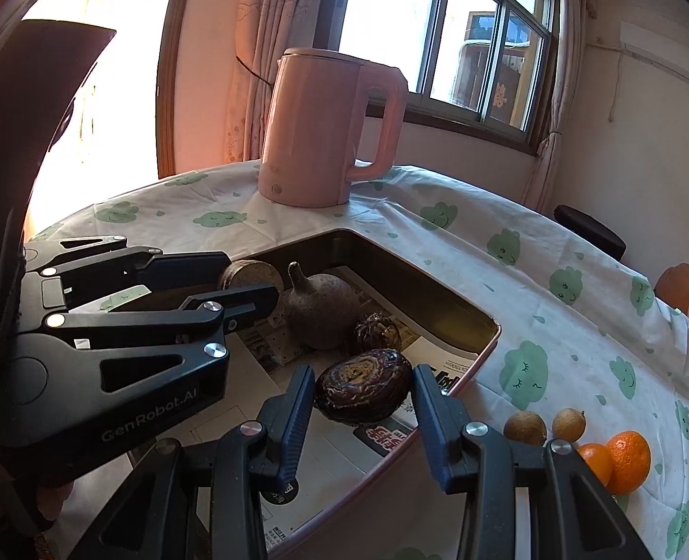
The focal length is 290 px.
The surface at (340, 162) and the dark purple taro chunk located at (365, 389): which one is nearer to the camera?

Should be the dark purple taro chunk located at (365, 389).

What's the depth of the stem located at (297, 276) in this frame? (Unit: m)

Estimated at 0.167 m.

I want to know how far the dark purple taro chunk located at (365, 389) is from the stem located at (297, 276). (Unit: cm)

About 8.4 cm apart.

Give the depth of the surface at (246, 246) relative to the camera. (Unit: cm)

Approximately 27.8 cm.

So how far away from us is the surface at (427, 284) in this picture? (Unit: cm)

19.3 cm.

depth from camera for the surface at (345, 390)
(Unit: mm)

About 105 mm.

